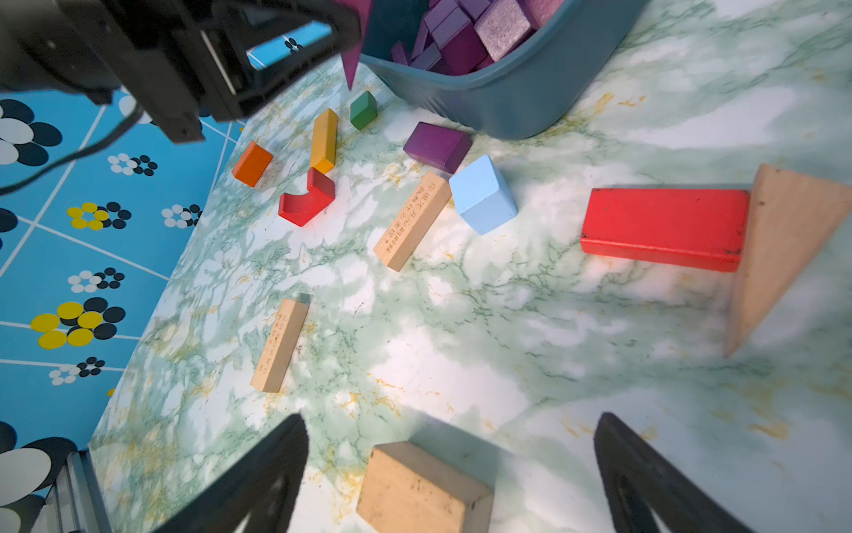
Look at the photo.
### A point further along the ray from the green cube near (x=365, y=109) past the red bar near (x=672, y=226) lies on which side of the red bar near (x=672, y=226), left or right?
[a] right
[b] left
a

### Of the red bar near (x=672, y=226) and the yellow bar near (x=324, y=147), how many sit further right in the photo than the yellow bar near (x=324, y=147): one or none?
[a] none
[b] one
b

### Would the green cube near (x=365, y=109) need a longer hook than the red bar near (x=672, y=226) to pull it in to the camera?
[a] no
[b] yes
b

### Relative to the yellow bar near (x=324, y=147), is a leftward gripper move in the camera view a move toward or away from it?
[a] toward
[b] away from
a

